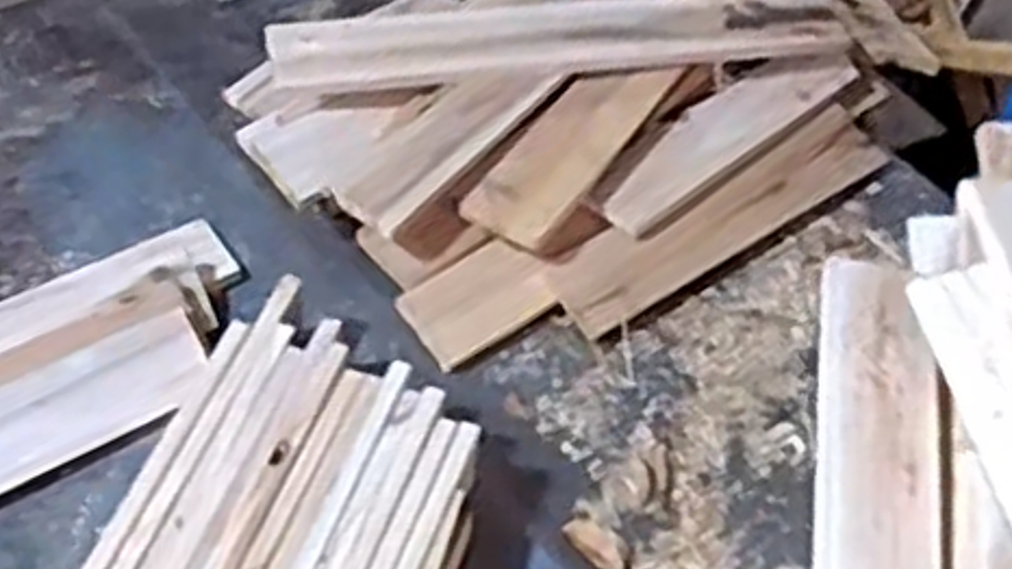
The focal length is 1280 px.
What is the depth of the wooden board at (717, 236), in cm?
103.1
